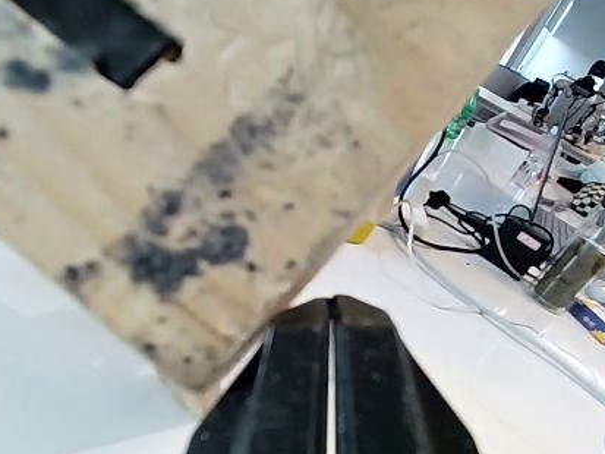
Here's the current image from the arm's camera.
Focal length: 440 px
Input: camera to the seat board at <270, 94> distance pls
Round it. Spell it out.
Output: four inches
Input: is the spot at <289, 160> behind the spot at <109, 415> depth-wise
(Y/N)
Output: N
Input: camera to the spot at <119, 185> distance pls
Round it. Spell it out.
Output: three inches
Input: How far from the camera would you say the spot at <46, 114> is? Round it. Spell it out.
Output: three inches
